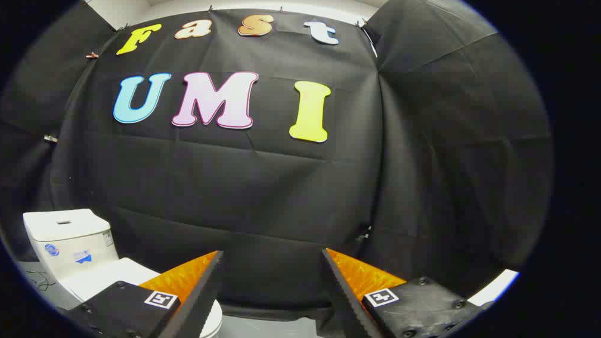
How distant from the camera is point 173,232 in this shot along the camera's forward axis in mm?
634

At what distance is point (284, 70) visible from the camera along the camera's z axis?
0.806m

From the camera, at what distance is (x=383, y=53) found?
79.4 cm

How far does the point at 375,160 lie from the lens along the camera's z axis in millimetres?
850

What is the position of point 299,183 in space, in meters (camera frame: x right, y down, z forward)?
(-0.003, 0.064, 0.765)

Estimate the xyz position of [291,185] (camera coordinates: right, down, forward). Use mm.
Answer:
(-35, 72, 757)

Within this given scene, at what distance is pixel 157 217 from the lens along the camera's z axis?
0.625 meters

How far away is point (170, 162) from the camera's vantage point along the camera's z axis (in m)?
0.662

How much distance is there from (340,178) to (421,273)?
587 millimetres

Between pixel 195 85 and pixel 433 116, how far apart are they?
3.270ft

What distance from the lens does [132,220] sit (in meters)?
0.592

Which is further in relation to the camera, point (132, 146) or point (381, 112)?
point (381, 112)

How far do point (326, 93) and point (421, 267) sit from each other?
939mm

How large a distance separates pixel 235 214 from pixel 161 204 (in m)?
0.318

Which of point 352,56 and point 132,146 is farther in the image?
point 352,56

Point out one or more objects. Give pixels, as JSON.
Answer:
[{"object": "lid", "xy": [112, 279]}, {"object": "thin cable", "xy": [40, 279]}]

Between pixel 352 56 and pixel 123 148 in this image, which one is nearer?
pixel 123 148

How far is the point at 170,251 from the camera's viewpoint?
0.618 meters
